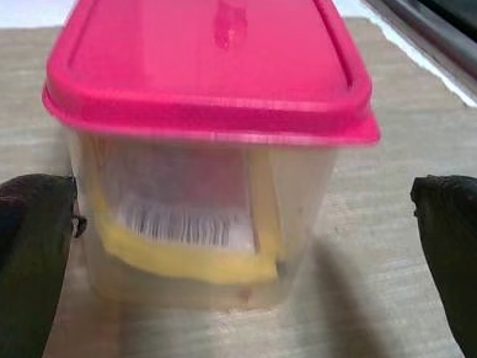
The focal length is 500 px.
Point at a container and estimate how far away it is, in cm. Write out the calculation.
Location: (209, 122)
Endpoints: (58, 121), (379, 134)
Size in pixels = √((379 - 58)² + (134 - 121)²) = 321 px
Physical size ≈ 5.7 cm
Distance from the camera = focal length × physical size / size in pixels = 500 × 5.7 / 321 = 8.9 cm
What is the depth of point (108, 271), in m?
0.119
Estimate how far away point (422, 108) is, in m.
0.201
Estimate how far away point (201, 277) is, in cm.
12.1
